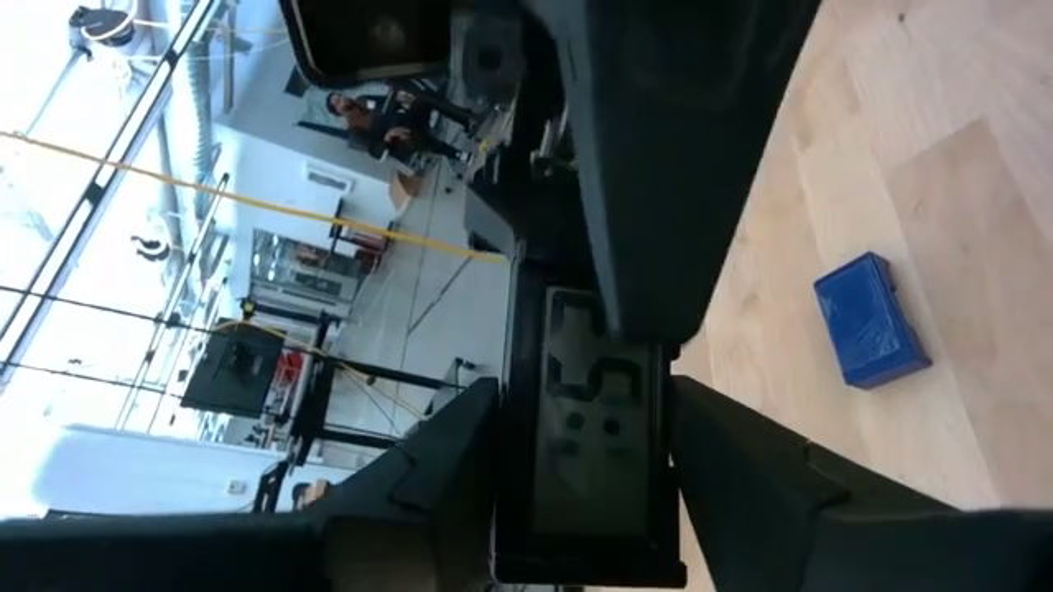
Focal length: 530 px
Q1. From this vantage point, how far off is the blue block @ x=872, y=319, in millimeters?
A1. 257 mm

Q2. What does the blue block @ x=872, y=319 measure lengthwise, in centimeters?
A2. 6.3 cm

